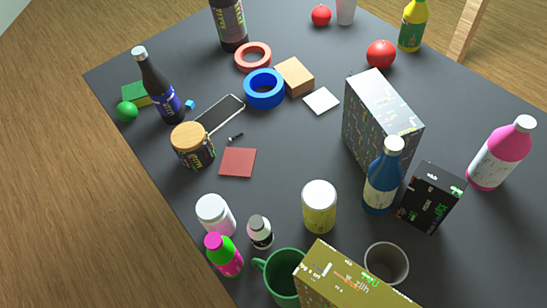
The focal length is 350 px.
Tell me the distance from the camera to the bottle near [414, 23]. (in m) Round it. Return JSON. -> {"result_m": 0.91}
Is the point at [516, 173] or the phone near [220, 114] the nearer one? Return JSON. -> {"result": "point at [516, 173]"}
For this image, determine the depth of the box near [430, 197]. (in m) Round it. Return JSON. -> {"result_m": 0.60}
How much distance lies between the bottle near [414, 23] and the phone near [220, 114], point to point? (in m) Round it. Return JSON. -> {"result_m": 0.56}
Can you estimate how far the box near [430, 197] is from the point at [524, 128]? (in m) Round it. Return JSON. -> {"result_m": 0.20}
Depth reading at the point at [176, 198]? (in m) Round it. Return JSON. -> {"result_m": 0.81}
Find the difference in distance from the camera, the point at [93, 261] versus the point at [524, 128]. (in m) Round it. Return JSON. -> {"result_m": 1.13}
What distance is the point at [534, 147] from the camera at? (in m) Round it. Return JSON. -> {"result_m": 0.78}
